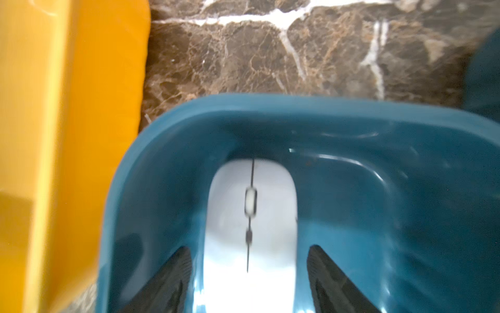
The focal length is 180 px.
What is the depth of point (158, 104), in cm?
13.1
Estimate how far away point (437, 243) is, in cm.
9.1
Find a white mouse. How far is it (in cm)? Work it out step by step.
Position in the image: (259, 289)
Opposite edges: (205, 235), (296, 237)
Span in the image = √((296 − 205)² + (237 − 235)²) = 91 px
Actual span ≈ 5.2 cm
Distance from the camera = focal length × actual span / span in the image = 180 × 5.2 / 91 = 10.3 cm
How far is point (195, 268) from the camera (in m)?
0.127
